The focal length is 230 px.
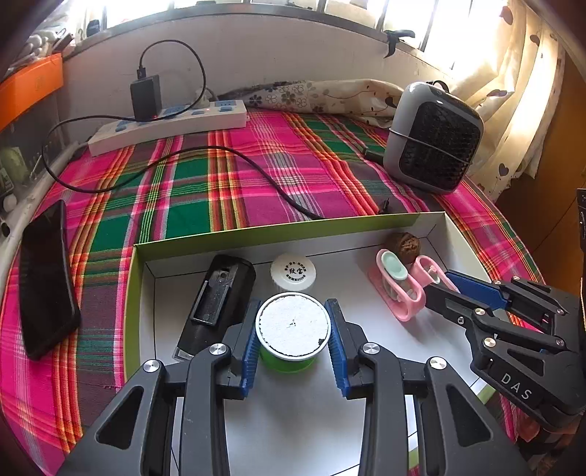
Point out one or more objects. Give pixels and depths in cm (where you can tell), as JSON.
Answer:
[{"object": "small white jar", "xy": [293, 272], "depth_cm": 12.9}, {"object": "white lid", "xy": [292, 326], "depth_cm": 9.6}, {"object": "charger", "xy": [145, 99], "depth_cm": 21.5}, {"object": "black phone", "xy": [44, 274]}]

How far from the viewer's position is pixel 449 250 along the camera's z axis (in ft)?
0.56

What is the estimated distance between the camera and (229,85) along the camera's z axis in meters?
0.33

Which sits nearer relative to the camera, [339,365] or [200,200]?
[339,365]

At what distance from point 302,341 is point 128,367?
81mm

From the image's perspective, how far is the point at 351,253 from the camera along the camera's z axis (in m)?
0.17

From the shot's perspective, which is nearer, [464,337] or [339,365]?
[339,365]

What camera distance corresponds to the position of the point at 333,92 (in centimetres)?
32.8

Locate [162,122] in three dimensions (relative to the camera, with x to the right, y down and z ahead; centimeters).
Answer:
(-18.2, -17.6, 24.1)

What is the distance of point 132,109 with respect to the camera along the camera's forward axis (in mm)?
285

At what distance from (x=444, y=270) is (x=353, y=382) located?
6.40 inches

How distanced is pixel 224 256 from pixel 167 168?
6.23 inches

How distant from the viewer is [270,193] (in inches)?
7.88

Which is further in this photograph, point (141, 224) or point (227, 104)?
point (227, 104)

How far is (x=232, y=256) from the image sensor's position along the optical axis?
0.418 feet

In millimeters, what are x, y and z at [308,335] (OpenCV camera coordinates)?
(7, 38, 93)

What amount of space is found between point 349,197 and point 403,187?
0.09m

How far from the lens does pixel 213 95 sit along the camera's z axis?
32.3 centimetres
